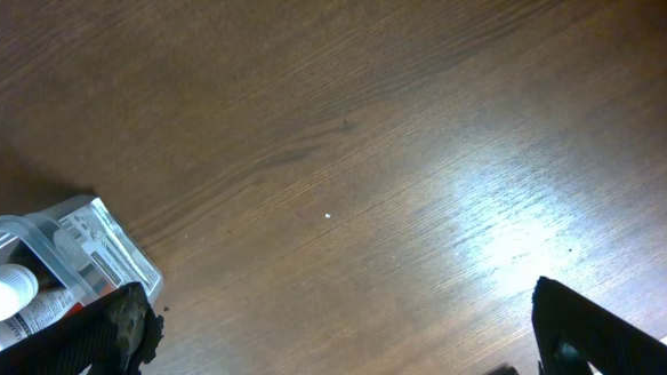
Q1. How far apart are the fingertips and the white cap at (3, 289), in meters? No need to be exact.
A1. About 0.24 m.

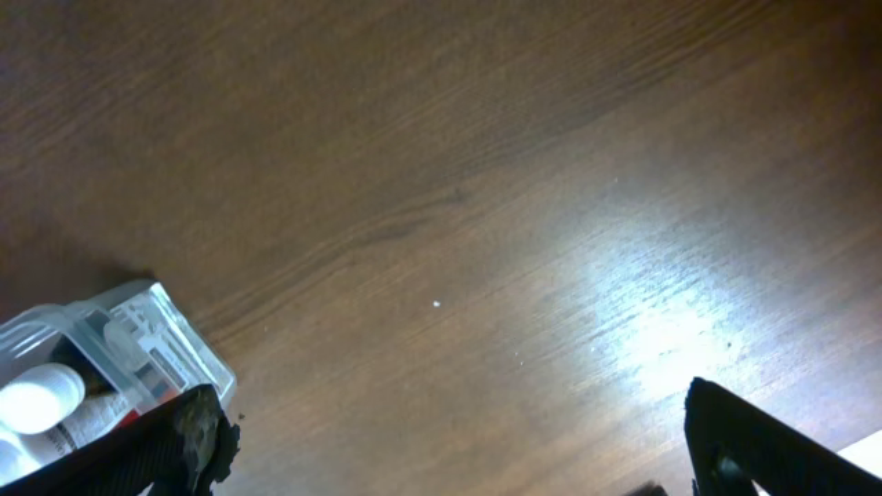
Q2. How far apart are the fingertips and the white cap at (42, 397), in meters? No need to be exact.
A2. About 0.24 m.

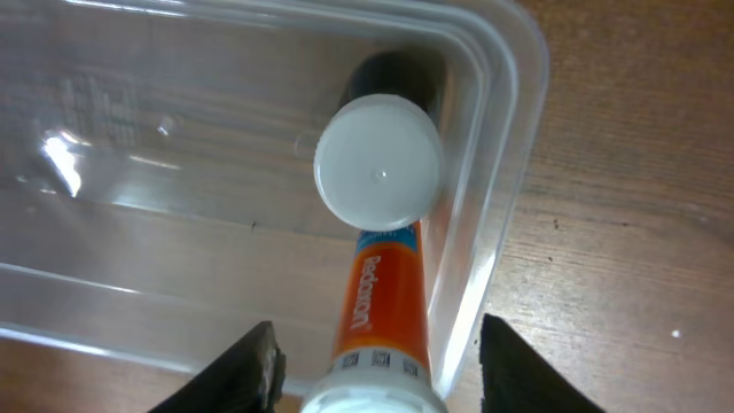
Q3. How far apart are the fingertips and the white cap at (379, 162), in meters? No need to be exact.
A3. About 0.05 m.

